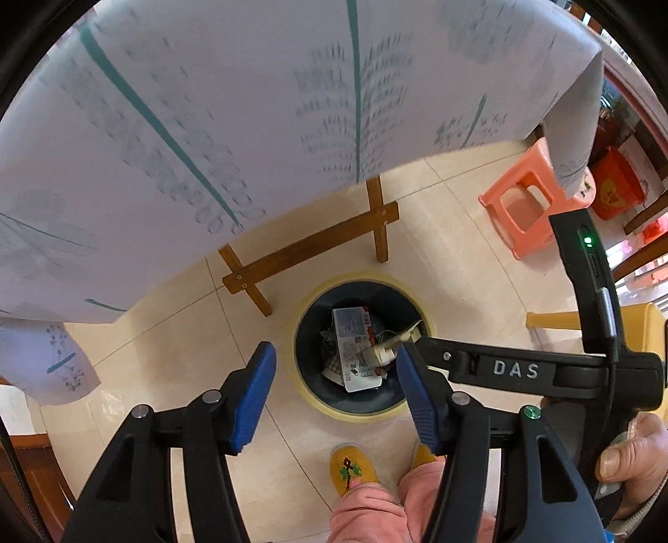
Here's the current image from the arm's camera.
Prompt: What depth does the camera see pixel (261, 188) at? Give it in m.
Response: 0.137 m

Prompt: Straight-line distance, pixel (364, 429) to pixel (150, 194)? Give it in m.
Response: 0.649 m

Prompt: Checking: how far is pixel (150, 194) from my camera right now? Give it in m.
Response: 0.097 m

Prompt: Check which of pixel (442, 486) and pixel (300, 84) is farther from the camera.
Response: Pixel (300, 84)

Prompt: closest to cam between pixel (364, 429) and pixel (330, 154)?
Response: Pixel (330, 154)

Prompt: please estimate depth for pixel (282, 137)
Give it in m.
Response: 0.109 m

